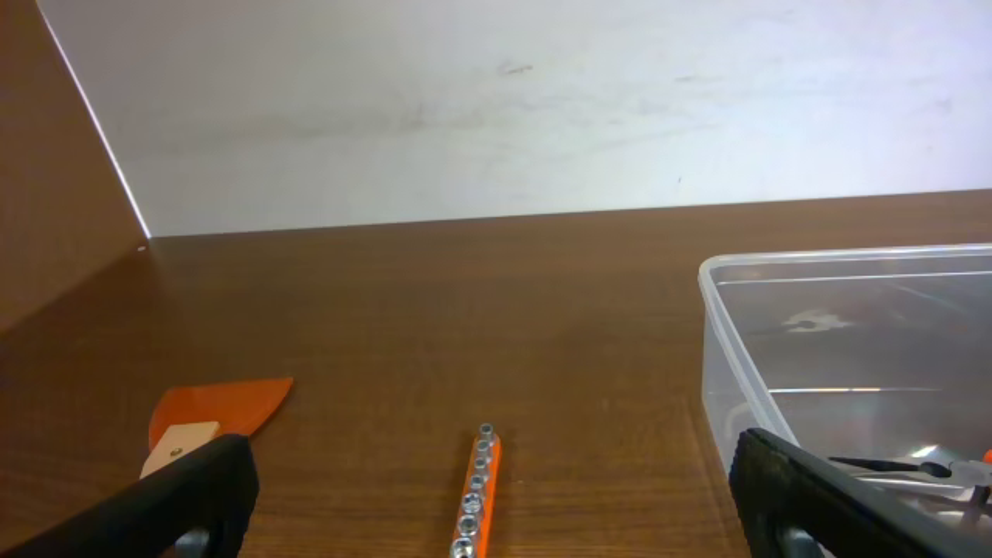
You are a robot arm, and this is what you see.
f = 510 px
**Question:** Which way to the container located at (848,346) from the tool tip, left or right? Return JSON.
**Answer:** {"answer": "right"}

**Question:** Still short of the container after the jaws advance 10 in straight ahead? Return JSON.
**Answer:** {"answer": false}

